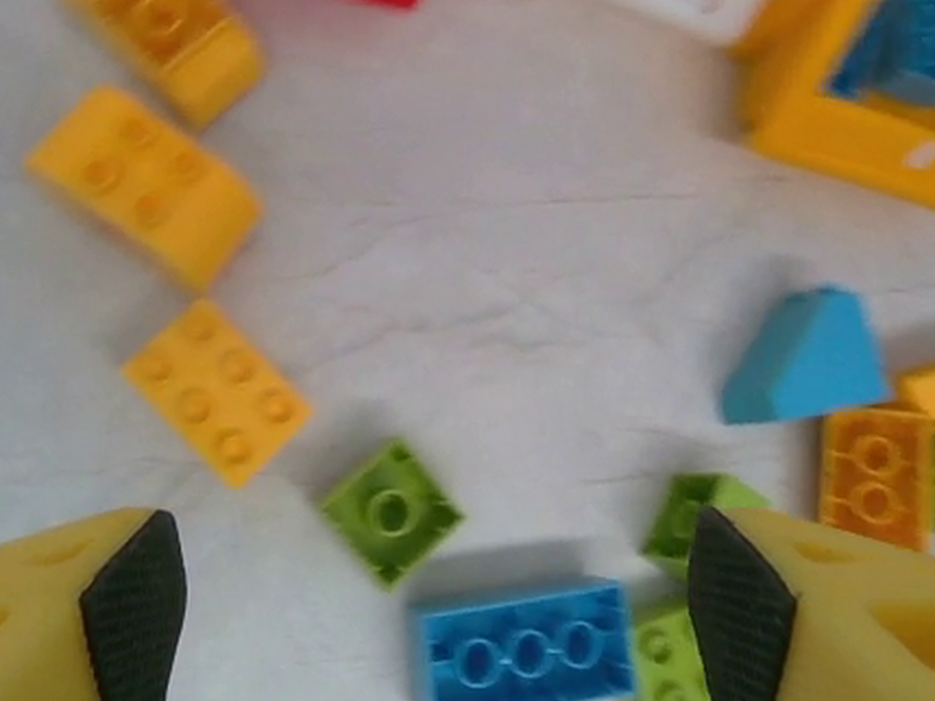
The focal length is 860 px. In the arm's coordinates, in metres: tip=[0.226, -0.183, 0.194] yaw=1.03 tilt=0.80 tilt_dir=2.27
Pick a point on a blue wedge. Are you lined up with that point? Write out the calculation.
Blue wedge: pixel (807, 355)
Spot straight below the gripper: (248, 513)
Gap right in the picture: about 0.179 m
Gap up in the picture: about 0.048 m
Picture right, in the arm's axes = (cos(yaw), sin(yaw)) = (cos(1.03), sin(1.03)) = (0.515, 0.857)
Picture up, in the arm's axes = (-sin(yaw), cos(yaw)) = (-0.857, 0.515)
Move = gap right * picture right + gap up * picture up = 0.179 * (0.515, 0.857) + 0.048 * (-0.857, 0.515) = (0.051, 0.178) m
Goal = tip + move = (0.226, -0.183) + (0.051, 0.178) = (0.277, -0.005) m
Distance to move = sqrt(0.051^2 + 0.178^2) = 0.185 m
Lined up (within 0.02 m)? 0.185 >= 0.02, so no
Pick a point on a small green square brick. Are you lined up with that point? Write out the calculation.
Small green square brick: pixel (393, 514)
Spot straight below the gripper: (248, 513)
Gap right in the picture: about 0.040 m
Gap up in the picture: about 0.000 m
Picture right, in the arm's axes = (cos(yaw), sin(yaw)) = (cos(1.03), sin(1.03)) = (0.515, 0.857)
Picture up, in the arm's axes = (-sin(yaw), cos(yaw)) = (-0.857, 0.515)
Move = gap right * picture right + gap up * picture up = 0.040 * (0.515, 0.857) + 0.000 * (-0.857, 0.515) = (0.021, 0.034) m
Goal = tip + move = (0.226, -0.183) + (0.021, 0.034) = (0.247, -0.149) m
Distance to move = sqrt(0.021^2 + 0.034^2) = 0.040 m
Lined up (within 0.02 m)? 0.040 >= 0.02, so no
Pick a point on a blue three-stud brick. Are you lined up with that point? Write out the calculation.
Blue three-stud brick: pixel (524, 654)
Spot straight below the gripper: (248, 513)
Gap right in the picture: about 0.079 m
Gap up in the picture: about -0.040 m
Picture right, in the arm's axes = (cos(yaw), sin(yaw)) = (cos(1.03), sin(1.03)) = (0.515, 0.857)
Picture up, in the arm's axes = (-sin(yaw), cos(yaw)) = (-0.857, 0.515)
Move = gap right * picture right + gap up * picture up = 0.079 * (0.515, 0.857) + (-0.040) * (-0.857, 0.515) = (0.075, 0.047) m
Goal = tip + move = (0.226, -0.183) + (0.075, 0.047) = (0.301, -0.136) m
Distance to move = sqrt(0.075^2 + 0.047^2) = 0.089 m
Lined up (within 0.02 m)? 0.089 >= 0.02, so no
